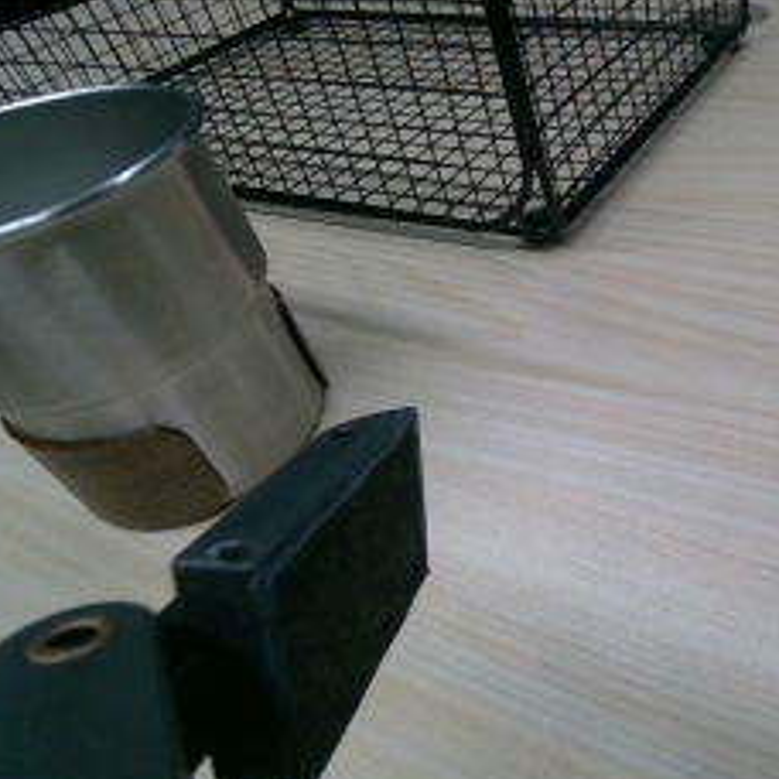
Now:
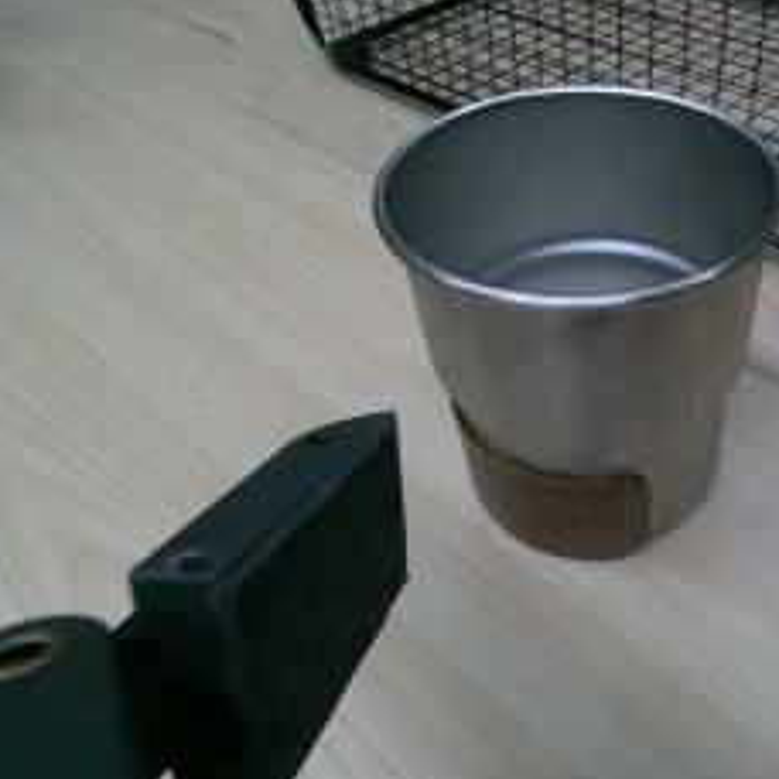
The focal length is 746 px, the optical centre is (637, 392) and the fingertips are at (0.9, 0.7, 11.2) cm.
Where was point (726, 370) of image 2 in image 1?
[228, 282]
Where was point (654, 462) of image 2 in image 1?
[179, 411]
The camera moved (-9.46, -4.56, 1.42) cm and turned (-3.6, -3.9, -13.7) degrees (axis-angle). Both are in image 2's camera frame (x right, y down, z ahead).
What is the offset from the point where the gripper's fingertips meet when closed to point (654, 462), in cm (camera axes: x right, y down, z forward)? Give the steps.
Same point in image 1: (179, 411)
Lens distortion: small
Corrected for the turn = (179, 411) rotated by (3.6, 3.9, 13.7) degrees = (257, 265)
Disparity in x = 257 − 654 = -397 px
Pixels from centre = 257 − 637 = -380 px
Depth = (focal length × move right − pixels from centre × move ahead) ÷ disparity = (746 × (-9.46) − (-380) × 1.42) ÷ (-397) = (-7057.16 − (-539.6)) ÷ (-397) = -6517.56 ÷ (-397) = 16.4 cm
Right of the camera = (x − centre x) × depth ÷ focal length = (654 − 637) × 16.4 ÷ 746 = 0.4 cm
Down from the camera = (y − centre y) × depth ÷ focal length = (462 − 392) × 16.4 ÷ 746 = 1.5 cm
Offset = (right, down, depth) − fingertips = (0.4, 1.5, 16.4) − (0.9, 0.7, 11.2) = (-0.5, 0.8, 5.2) cm
Is that point where the fingertips would close? no
